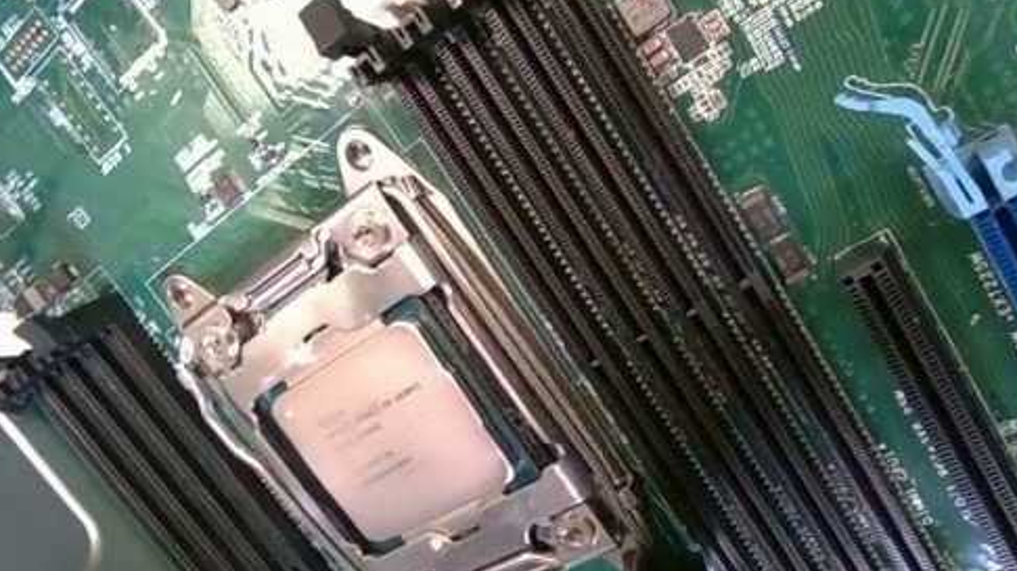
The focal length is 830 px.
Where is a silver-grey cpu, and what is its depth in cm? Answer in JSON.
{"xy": [398, 434], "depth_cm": 16.3}
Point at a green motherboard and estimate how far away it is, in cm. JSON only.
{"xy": [812, 74], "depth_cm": 12.4}
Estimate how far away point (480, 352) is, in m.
0.152
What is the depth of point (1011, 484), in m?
0.131
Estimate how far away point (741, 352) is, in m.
0.141
